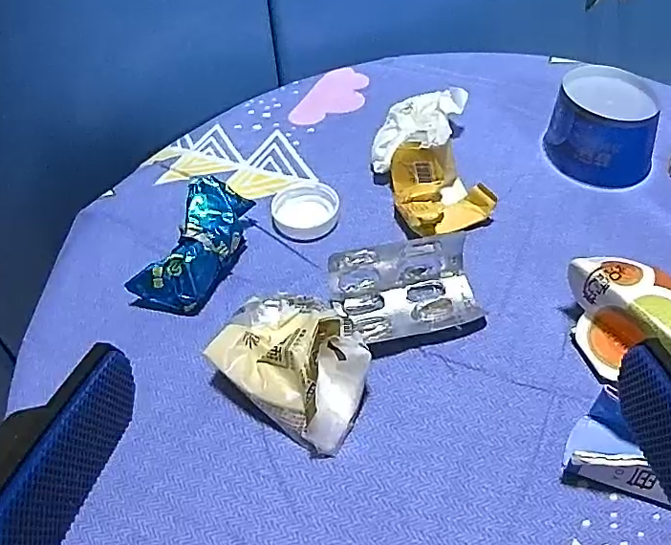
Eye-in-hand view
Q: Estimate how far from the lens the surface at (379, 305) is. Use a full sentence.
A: From the lens, the surface at (379, 305) is about 303 mm away.
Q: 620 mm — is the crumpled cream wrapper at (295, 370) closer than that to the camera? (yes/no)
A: yes
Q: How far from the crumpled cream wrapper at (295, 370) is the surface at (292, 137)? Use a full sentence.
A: The straight-line distance between the surface at (292, 137) and the crumpled cream wrapper at (295, 370) is 214 mm.
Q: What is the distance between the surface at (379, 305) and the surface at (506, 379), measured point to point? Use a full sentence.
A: A string stretched from the surface at (379, 305) to the surface at (506, 379) would measure 74 mm.
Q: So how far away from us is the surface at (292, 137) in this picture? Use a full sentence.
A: The image puts the surface at (292, 137) at a depth of 416 mm.
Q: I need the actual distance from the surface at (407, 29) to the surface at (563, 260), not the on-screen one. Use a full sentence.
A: The estimated distance from the surface at (563, 260) to the surface at (407, 29) is 288 mm.
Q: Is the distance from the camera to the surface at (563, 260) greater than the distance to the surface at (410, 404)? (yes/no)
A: yes
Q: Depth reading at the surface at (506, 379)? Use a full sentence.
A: The estimated depth of the surface at (506, 379) from the camera is 274 mm.
